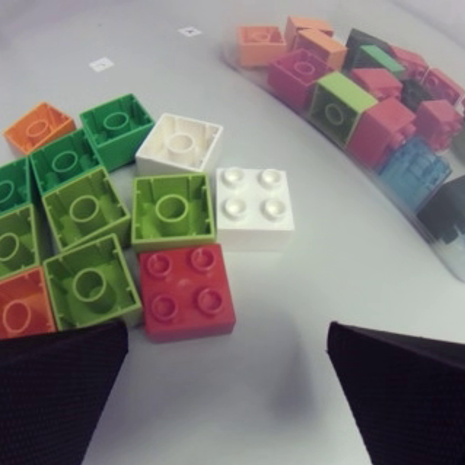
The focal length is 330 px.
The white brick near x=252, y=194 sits 14 cm from the camera.
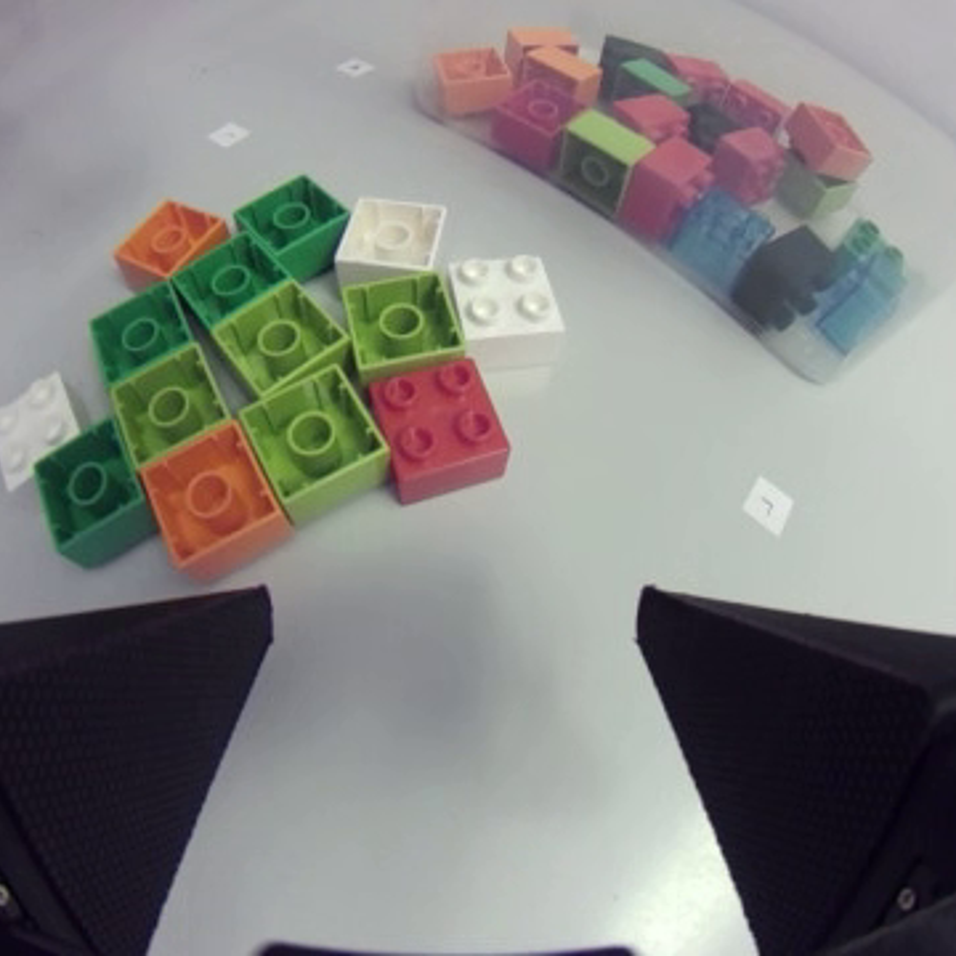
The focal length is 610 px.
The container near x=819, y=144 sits 13 cm from the camera.
